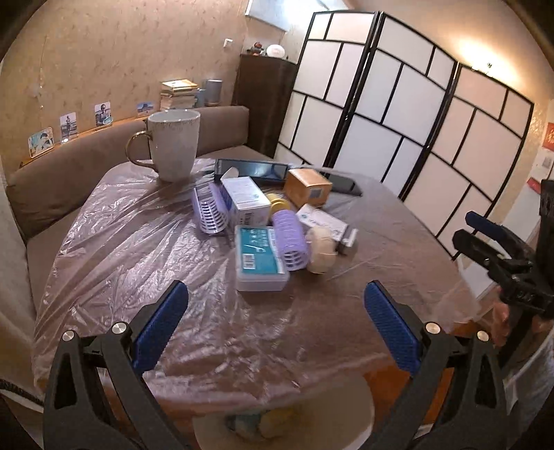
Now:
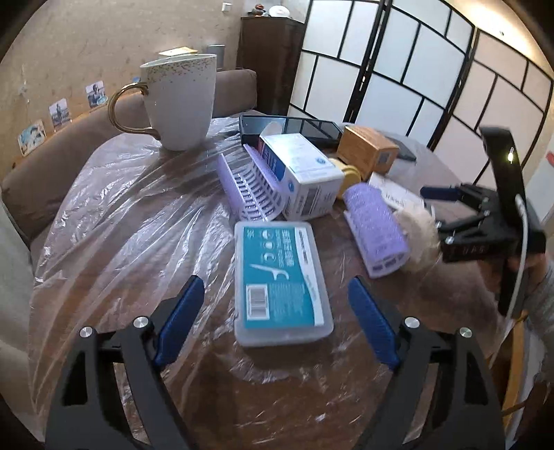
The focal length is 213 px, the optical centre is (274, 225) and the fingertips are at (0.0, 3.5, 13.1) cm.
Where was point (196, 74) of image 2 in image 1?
[185, 130]
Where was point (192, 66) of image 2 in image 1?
[182, 125]
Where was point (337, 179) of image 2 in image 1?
[265, 208]
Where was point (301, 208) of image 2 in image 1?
[241, 225]
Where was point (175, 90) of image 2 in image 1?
[170, 140]
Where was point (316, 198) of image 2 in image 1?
[252, 219]
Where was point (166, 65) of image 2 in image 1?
[165, 123]
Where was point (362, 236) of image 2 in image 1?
[275, 243]
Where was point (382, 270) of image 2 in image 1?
[288, 268]
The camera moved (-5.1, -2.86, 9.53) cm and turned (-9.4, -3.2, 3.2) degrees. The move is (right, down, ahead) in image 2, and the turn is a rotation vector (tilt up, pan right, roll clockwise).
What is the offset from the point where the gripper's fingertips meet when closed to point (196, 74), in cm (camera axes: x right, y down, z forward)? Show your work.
In image 1: (185, 130)
Lens distortion: too large to triangulate
Estimated depth ~ 16.1 cm
Right of the camera ~ -7.7 cm
Down from the camera ~ -15.0 cm
Offset = (right, down, depth) - fingertips = (-7.7, -15.0, 16.1) - (0.0, 3.5, 13.1) = (-7.7, -18.5, 3.0) cm
Is that point where the fingertips would close? no
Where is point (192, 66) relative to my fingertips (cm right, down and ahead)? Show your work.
In image 1: (182, 125)
Lens distortion: too large to triangulate
Estimated depth ~ 15.1 cm
Right of the camera ~ -7.9 cm
Down from the camera ~ -15.4 cm
Offset = (right, down, depth) - fingertips = (-7.9, -15.4, 15.1) - (0.0, 3.5, 13.1) = (-7.9, -18.9, 2.0) cm
Is that point where the fingertips would close? no
